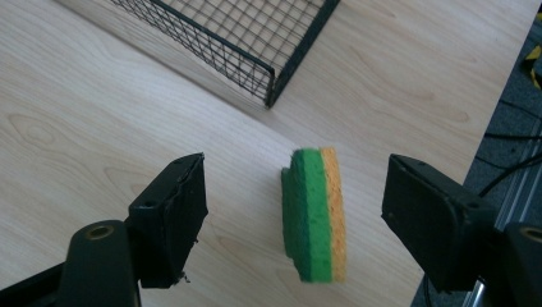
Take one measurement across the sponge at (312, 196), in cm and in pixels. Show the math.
Real size ≈ 7.4 cm
Edges: (310, 148), (316, 281)
Apparent size = √((316 − 310)² + (281 − 148)²) = 133 px
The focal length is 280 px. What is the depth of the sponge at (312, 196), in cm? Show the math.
Distance from the camera = focal length × real size / apparent size = 280 × 7.4 / 133 = 15.6 cm
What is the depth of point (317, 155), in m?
0.163
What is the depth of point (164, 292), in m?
0.234
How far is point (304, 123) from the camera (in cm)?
26.4
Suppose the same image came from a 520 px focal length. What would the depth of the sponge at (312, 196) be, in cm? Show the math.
Distance from the camera = focal length × real size / apparent size = 520 × 7.4 / 133 = 28.9 cm
